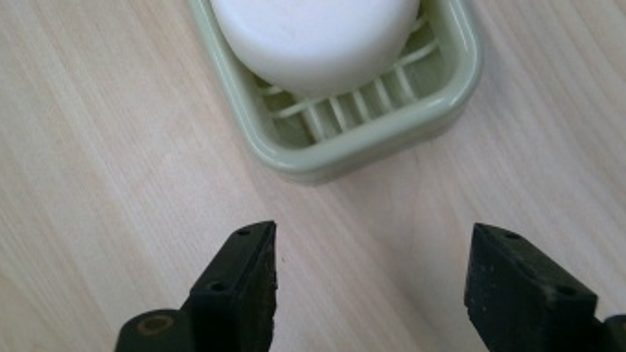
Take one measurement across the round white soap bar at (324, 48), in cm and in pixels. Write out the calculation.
True size ≈ 5.1 cm
Opposite edges: (232, 48), (400, 48)
Size in the image = 400 − 232 = 168 px
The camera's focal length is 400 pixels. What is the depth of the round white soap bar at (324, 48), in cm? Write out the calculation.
Depth = focal length × true size ÷ size in the image = 400 × 5.1 ÷ 168 = 12.1 cm
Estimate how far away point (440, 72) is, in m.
0.150
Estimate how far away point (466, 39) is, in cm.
12.5
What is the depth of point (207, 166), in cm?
17.0
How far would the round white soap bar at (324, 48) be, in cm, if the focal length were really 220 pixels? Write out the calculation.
Depth = focal length × true size ÷ size in the image = 220 × 5.1 ÷ 168 = 6.7 cm
